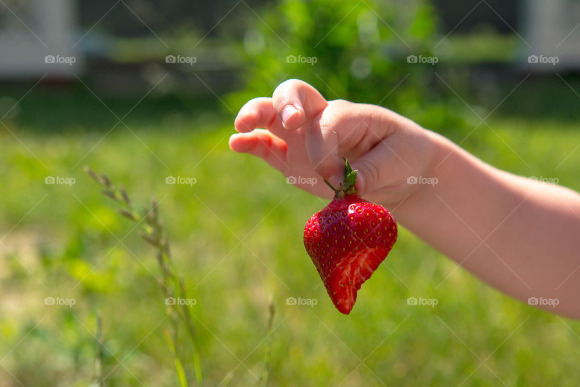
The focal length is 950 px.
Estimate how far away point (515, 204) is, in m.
0.55
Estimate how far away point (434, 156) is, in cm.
51.7
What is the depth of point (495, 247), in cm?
54.7
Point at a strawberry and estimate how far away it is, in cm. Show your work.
Position in the image: (348, 241)
Opposite edges: (340, 311), (356, 171)
Apparent span = √((356 - 340)² + (311 - 171)²) = 141 px
True span ≈ 6.1 cm
Depth = focal length · true span / apparent span = 950 · 6.1 / 141 = 41.1 cm
